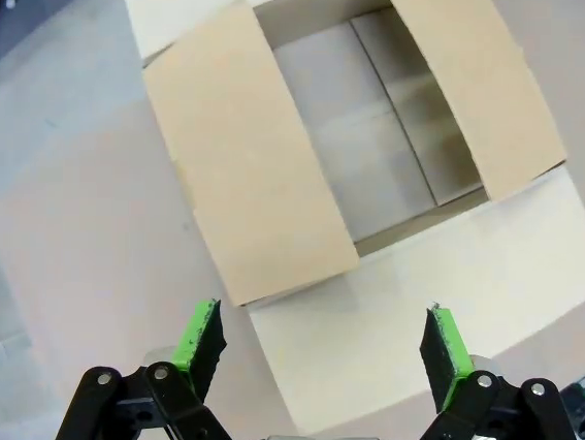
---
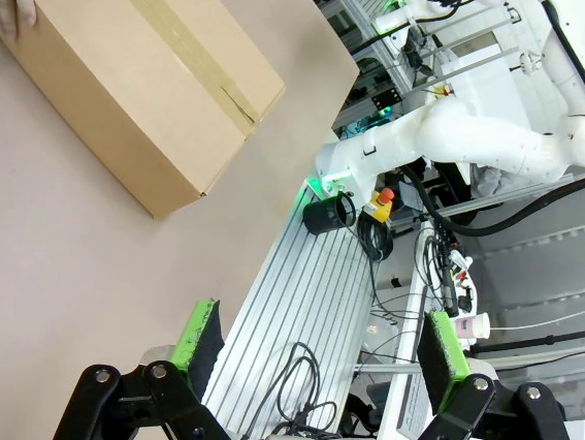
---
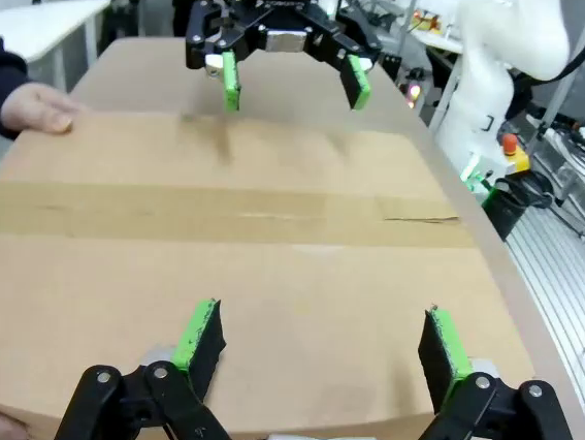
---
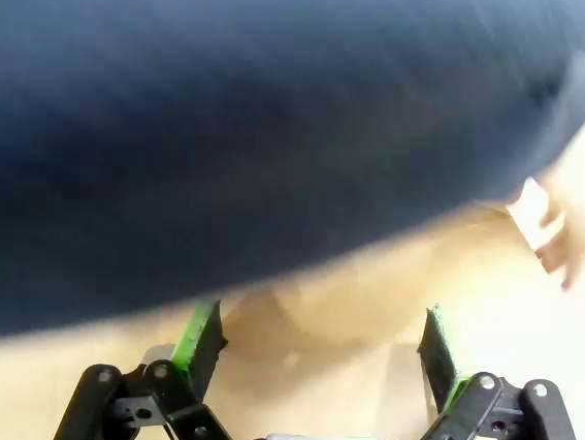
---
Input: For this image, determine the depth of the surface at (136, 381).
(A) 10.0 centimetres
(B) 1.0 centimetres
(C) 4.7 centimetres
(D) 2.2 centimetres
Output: A
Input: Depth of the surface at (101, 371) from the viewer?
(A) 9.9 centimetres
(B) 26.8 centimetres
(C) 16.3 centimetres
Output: A
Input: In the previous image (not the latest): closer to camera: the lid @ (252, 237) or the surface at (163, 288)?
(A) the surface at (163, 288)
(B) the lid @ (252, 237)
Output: A
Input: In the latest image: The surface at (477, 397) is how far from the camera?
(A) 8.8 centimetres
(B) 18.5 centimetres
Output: A
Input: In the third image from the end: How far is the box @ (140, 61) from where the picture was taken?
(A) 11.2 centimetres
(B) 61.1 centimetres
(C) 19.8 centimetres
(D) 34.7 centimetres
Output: D
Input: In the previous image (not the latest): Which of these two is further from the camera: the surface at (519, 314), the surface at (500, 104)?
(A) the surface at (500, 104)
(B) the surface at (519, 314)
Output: A
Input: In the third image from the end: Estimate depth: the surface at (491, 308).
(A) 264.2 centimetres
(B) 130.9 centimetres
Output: A
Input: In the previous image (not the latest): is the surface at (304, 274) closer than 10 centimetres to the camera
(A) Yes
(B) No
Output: B
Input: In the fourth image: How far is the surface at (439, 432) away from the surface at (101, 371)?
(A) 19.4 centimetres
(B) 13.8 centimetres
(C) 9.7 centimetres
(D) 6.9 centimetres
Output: C
